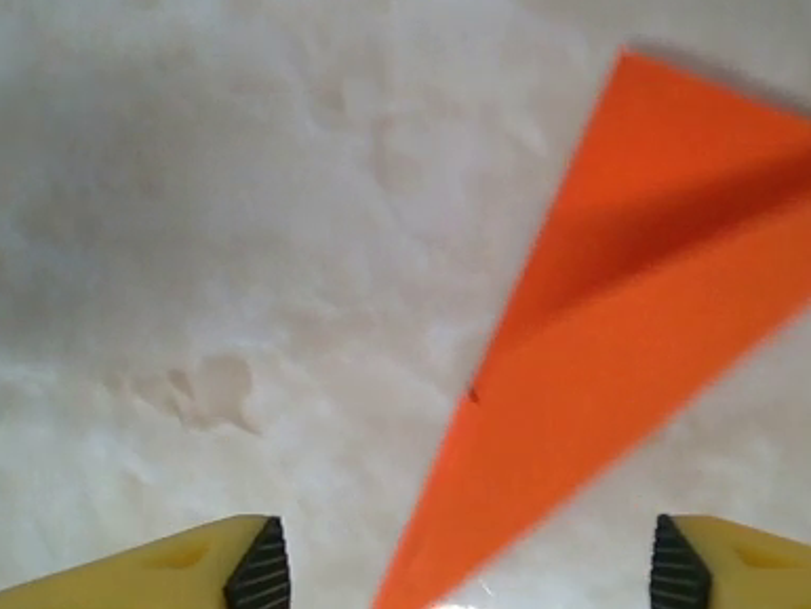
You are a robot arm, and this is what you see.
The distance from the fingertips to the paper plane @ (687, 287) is 12.5cm.
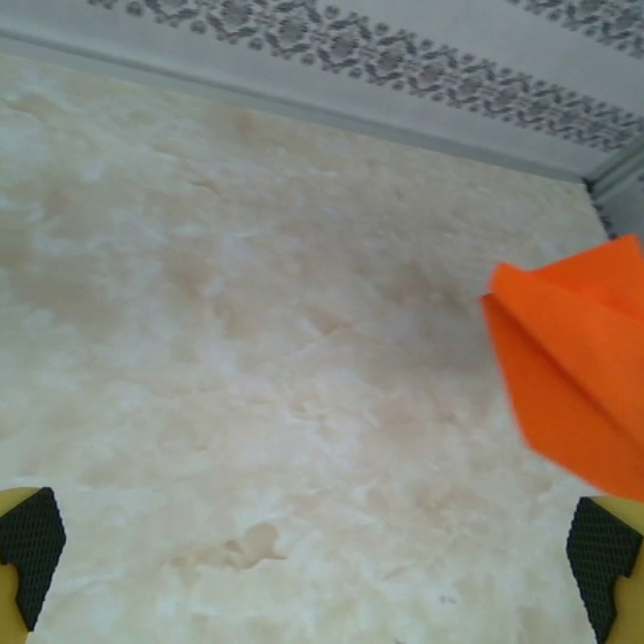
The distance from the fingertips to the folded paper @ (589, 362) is 24.5cm.
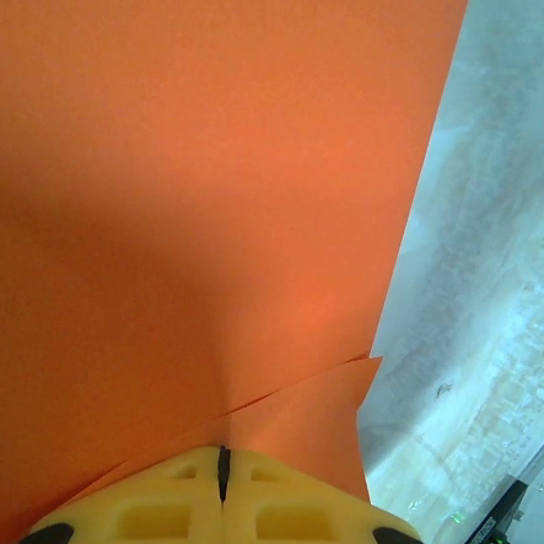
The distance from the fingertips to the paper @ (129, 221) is 5.4cm.
